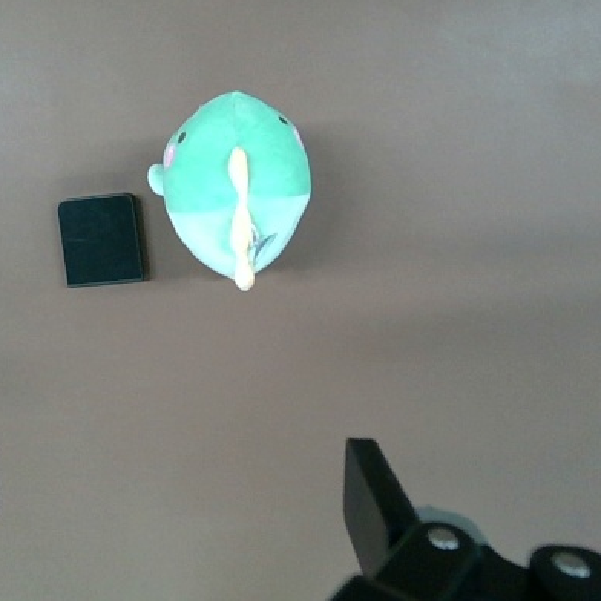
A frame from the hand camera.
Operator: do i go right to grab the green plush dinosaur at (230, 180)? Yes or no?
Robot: yes
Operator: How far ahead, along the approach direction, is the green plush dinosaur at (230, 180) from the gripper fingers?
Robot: 22.1 cm
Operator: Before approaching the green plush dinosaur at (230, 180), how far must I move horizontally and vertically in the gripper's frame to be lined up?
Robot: right 2.2 cm and up 7.0 cm
